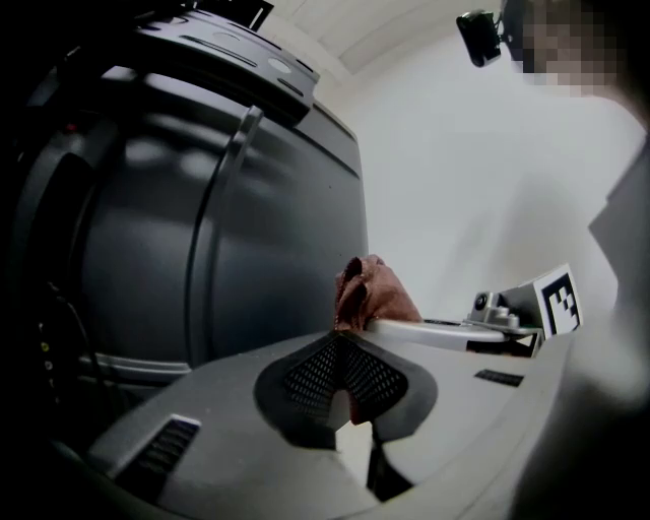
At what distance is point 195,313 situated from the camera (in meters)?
0.093

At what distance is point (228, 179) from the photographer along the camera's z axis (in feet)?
0.415

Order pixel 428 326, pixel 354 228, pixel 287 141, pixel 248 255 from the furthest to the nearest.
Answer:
pixel 354 228
pixel 287 141
pixel 248 255
pixel 428 326

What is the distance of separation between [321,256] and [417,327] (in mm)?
143

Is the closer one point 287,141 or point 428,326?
point 428,326

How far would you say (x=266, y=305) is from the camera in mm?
141

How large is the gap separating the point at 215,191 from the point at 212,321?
11.6 cm

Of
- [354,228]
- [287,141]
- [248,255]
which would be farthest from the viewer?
[354,228]

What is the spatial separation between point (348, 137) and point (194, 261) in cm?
41.9

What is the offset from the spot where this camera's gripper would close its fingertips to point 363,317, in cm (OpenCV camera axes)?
(1.8, -0.6, 0.5)

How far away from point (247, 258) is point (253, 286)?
1.09 inches

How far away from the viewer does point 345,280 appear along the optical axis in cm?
11.9

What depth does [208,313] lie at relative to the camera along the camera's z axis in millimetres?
101

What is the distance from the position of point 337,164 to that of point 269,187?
0.169 meters

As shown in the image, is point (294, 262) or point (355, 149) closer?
point (294, 262)

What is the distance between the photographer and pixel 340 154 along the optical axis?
28.3 centimetres

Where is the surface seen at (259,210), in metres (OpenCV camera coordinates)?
(-0.075, -0.050, 0.150)

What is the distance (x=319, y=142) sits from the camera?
24.0 centimetres

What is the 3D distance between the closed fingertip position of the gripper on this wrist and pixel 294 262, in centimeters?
9.3

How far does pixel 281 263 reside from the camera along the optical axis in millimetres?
161

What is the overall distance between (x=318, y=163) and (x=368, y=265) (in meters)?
0.204

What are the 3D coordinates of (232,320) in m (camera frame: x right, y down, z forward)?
(-0.085, 0.055, 0.114)

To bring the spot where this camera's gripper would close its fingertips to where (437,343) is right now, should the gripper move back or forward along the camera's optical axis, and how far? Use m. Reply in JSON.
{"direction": "back", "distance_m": 0.029}

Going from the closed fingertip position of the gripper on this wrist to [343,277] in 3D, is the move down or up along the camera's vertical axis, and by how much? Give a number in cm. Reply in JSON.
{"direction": "up", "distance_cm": 3.8}

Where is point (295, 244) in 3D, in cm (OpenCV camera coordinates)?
(-4.2, -1.6, 17.7)

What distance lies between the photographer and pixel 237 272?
12.5 centimetres
